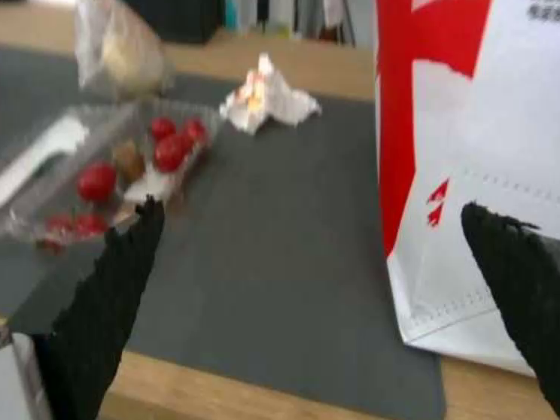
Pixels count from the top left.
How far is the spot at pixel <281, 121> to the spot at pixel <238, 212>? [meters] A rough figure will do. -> Approximately 0.17 m
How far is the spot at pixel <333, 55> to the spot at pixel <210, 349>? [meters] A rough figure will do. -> Approximately 0.59 m
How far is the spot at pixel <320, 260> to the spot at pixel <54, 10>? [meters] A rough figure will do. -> Approximately 0.81 m
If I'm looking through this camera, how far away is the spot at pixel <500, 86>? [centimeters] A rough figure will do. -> Approximately 18 cm
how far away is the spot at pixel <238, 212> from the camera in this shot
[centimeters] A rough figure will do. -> Approximately 34 cm
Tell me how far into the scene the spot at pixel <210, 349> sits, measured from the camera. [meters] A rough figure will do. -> Approximately 0.24 m
